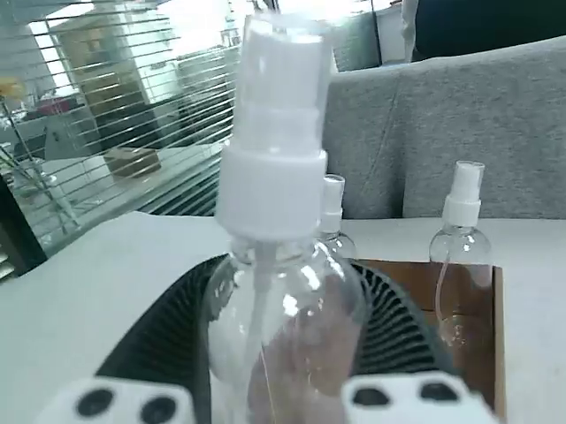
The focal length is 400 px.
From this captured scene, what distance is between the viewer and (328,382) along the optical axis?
0.312 feet

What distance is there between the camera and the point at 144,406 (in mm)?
74

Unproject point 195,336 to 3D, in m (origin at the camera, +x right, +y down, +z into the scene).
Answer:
(-0.023, 0.030, 0.096)

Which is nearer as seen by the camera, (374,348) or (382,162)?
(374,348)

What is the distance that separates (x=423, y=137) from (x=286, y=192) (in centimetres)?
48.2

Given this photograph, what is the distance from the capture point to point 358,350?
3.69 inches

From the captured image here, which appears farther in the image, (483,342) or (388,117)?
(388,117)

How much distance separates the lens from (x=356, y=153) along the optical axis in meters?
0.584

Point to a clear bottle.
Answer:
(283, 305)

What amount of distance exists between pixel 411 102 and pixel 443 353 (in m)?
0.464

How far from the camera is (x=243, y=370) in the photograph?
97mm

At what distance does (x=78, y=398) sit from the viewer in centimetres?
7.2

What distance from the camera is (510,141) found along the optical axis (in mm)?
473

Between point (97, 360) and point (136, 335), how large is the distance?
0.450 metres

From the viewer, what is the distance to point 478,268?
0.310 m

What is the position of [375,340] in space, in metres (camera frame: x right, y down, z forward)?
(0.020, 0.031, 0.095)

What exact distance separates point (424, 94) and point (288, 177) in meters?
0.462

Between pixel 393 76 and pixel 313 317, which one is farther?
pixel 393 76
